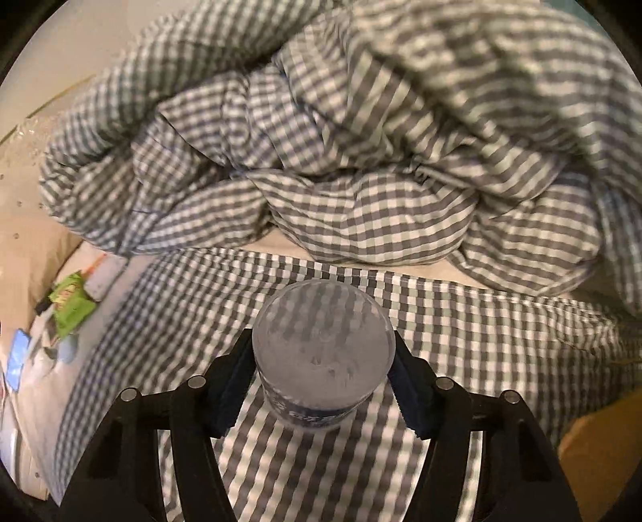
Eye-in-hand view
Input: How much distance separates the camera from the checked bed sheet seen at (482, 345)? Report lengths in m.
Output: 0.205 meters
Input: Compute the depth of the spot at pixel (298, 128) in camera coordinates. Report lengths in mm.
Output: 232 millimeters
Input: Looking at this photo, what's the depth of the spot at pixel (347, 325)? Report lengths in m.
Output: 0.109 meters
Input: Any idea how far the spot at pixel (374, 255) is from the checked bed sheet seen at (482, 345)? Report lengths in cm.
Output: 15.3 centimeters
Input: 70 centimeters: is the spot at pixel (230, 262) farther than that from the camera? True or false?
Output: false
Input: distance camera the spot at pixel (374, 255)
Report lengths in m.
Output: 0.267 meters
